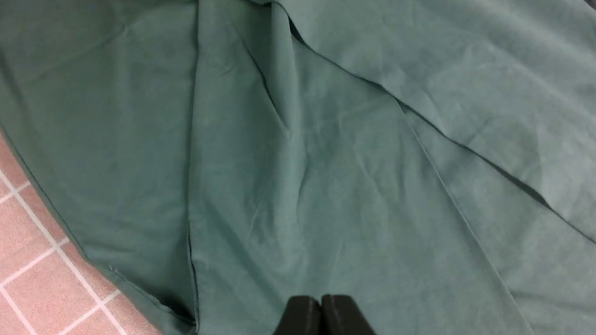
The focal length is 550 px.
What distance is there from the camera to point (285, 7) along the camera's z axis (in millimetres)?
437

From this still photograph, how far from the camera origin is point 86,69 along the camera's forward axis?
0.408 metres

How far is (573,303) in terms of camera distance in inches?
14.77

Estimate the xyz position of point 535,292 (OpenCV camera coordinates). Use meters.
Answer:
(0.163, 0.086, 0.376)

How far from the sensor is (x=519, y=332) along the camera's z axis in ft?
1.190

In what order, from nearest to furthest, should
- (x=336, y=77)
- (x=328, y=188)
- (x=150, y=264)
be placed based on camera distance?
(x=150, y=264) < (x=328, y=188) < (x=336, y=77)

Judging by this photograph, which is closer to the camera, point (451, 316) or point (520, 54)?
point (451, 316)

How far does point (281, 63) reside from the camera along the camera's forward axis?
419 mm

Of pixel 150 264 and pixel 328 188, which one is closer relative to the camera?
pixel 150 264

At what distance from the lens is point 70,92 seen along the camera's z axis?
39.9cm

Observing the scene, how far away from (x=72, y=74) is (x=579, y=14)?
1.317 feet

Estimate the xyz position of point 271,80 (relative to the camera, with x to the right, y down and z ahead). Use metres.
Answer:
(-0.020, -0.064, 0.413)

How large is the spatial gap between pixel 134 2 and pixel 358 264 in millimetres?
262

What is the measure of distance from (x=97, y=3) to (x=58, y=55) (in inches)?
2.07

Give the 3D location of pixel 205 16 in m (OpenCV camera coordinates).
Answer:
(-0.071, -0.116, 0.432)

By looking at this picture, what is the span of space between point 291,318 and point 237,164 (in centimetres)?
28.5

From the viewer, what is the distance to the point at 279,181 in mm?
377

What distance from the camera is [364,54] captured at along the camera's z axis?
0.434m

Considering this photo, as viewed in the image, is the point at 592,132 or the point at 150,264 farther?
the point at 592,132

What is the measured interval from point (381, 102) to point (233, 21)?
0.430 feet

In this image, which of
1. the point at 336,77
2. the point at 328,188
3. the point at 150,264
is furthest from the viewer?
the point at 336,77

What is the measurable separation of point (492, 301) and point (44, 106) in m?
0.337

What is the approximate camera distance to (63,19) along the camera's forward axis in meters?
0.421
